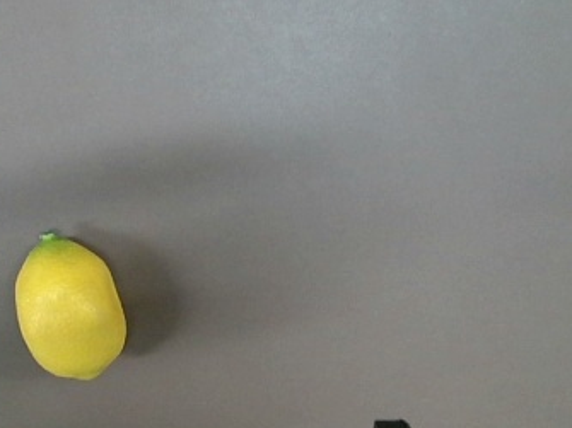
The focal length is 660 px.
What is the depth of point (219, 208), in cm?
43.1
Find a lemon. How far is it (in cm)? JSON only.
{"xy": [72, 309], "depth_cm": 38.3}
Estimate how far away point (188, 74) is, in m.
0.417
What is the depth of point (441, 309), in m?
0.440
